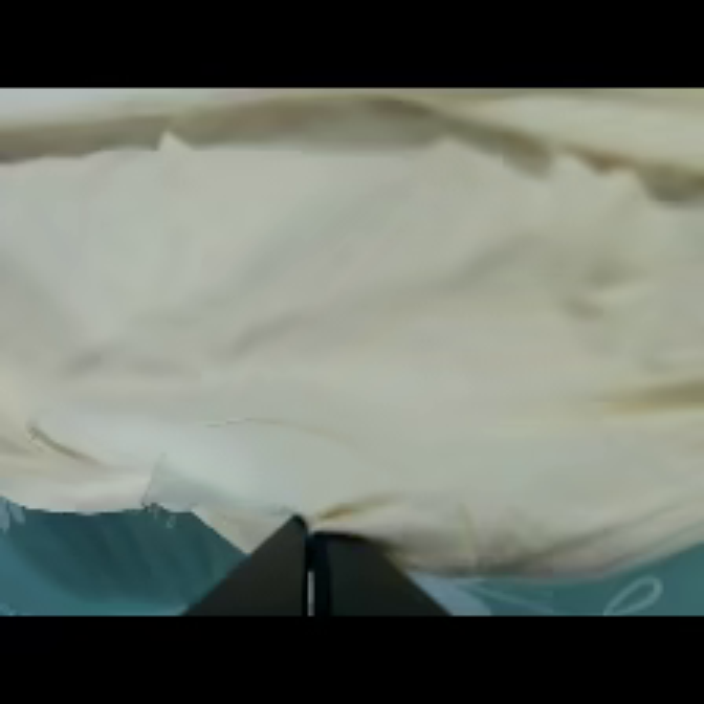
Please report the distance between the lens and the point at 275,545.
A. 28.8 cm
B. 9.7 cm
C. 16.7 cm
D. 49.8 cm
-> C
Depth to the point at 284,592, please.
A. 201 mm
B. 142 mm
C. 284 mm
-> B
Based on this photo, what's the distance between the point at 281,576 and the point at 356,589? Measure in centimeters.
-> 1.6 cm
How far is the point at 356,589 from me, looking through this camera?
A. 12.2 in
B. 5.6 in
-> B
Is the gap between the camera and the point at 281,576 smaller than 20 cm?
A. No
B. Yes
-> B
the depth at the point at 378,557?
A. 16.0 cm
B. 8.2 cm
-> A
